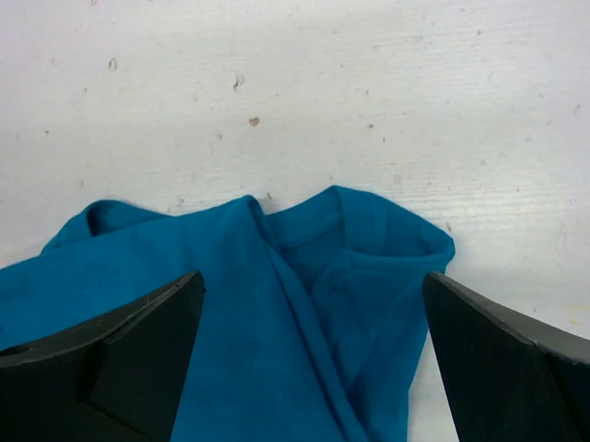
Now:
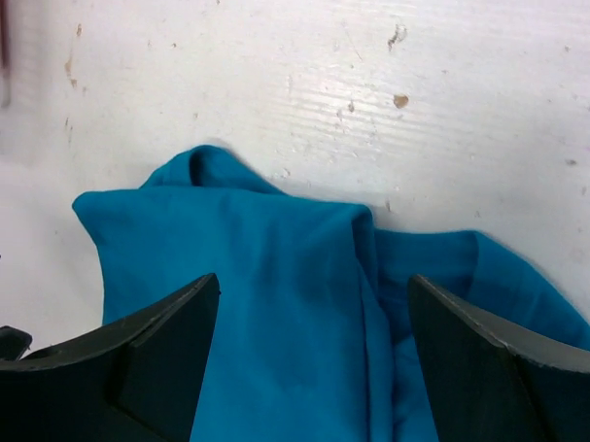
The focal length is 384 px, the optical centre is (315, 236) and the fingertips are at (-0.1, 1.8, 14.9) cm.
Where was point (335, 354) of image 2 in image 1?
[267, 317]
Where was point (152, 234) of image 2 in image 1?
[60, 292]
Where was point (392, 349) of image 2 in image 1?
[309, 296]
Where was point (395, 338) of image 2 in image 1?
[307, 288]
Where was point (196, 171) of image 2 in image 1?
[94, 226]
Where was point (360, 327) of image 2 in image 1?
[280, 290]
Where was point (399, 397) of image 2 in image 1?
[327, 330]
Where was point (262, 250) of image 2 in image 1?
[179, 257]
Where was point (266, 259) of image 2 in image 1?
[185, 263]
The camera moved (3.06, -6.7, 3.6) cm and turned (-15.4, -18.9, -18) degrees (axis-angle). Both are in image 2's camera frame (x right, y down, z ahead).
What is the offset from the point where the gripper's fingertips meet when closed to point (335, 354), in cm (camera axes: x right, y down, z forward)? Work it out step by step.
In image 1: (267, 317)
Lens distortion: small
With the camera's turn undone = (267, 317) rotated by (15.4, 18.9, 18) degrees = (387, 215)
Parallax in y = 215 − 354 = -139 px
Pixels from centre = 215 − 236 = -21 px
Depth = (focal length × move down − pixels from centre × move ahead) / parallax = (384 × (-6.7) − (-21) × 3.6) / (-139) = (-2572.8 − (-75.6)) / (-139) = -2497.2 / (-139) = 18.0 cm
Right of the camera = (x − centre x) × depth / focal length = (335 − 315) × 18.0 / 384 = 0.9 cm
Down from the camera = (y − centre y) × depth / focal length = (354 − 236) × 18.0 / 384 = 5.5 cm
Offset = (right, down, depth) − fingertips = (0.9, 5.5, 18.0) − (-0.1, 1.8, 14.9) = (1.0, 3.7, 3.1) cm
Between the fingers? no
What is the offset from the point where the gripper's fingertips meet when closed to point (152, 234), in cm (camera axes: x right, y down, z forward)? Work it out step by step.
In image 1: (60, 292)
Lens distortion: small
With the camera's turn undone = (60, 292) rotated by (15.4, 18.9, 18) degrees = (221, 135)
Parallax in y = 135 − 234 = -99 px
Pixels from centre = 135 − 236 = -101 px
Depth = (focal length × move down − pixels from centre × move ahead) / parallax = (384 × (-6.7) − (-101) × 3.6) / (-99) = (-2572.8 − (-363.6)) / (-99) = -2209.2 / (-99) = 22.3 cm
Right of the camera = (x − centre x) × depth / focal length = (152 − 315) × 22.3 / 384 = -9.5 cm
Down from the camera = (y − centre y) × depth / focal length = (234 − 236) × 22.3 / 384 = -0.1 cm
Offset = (right, down, depth) − fingertips = (-9.5, -0.1, 22.3) − (-0.1, 1.8, 14.9) = (-9.4, -1.9, 7.4) cm
Between the fingers? no
